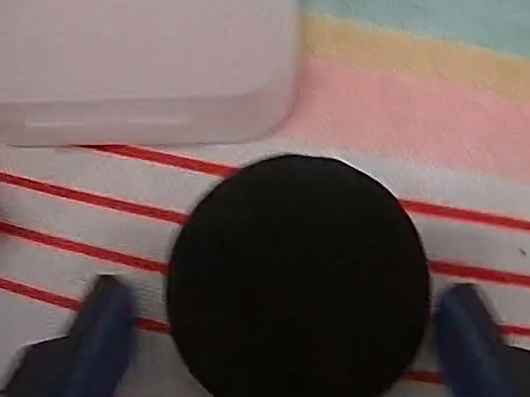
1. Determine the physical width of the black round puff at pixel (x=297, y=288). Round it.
2 inches
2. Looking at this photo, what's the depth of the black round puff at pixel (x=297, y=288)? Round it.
5 inches
